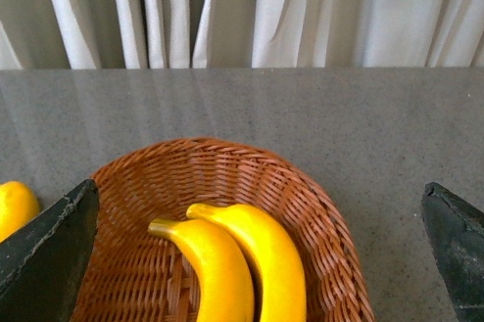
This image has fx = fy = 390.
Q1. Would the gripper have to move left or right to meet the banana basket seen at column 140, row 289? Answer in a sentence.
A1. To grasp the banana basket seen at column 140, row 289, the jaws have to slide left.

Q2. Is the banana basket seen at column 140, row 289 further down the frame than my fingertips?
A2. Yes.

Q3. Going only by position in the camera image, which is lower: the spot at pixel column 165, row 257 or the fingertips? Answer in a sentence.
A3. In the camera image, the spot at pixel column 165, row 257 appears lower than the fingertips.

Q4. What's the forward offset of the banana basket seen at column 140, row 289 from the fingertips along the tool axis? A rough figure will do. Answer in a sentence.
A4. The remaining forward travel before the fingers are even with the banana basket seen at column 140, row 289 is 12 cm.

